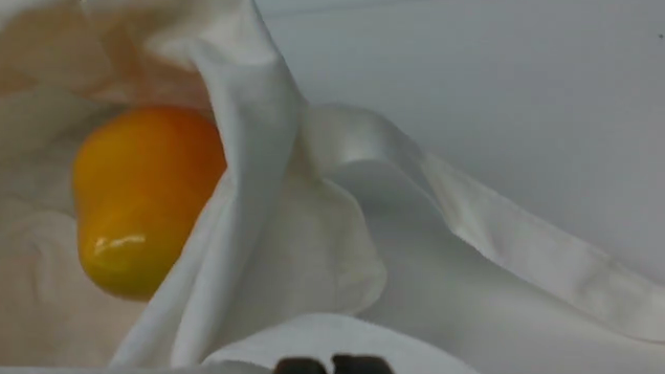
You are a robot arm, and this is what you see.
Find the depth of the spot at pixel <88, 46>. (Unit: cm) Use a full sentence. The spot at pixel <88, 46> appears at a camera distance of 35.5cm.
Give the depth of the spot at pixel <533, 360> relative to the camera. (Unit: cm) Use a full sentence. The distance between the lens and the spot at pixel <533, 360> is 34.4cm.
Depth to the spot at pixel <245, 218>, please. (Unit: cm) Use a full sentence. The estimated depth of the spot at pixel <245, 218> from the camera is 29.7cm.
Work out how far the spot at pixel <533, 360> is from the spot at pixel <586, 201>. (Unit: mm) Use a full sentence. As the crow flies, the spot at pixel <533, 360> to the spot at pixel <586, 201> is 101mm.
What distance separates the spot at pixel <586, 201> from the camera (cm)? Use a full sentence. The spot at pixel <586, 201> appears at a camera distance of 41.9cm.
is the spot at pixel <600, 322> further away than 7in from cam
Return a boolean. True
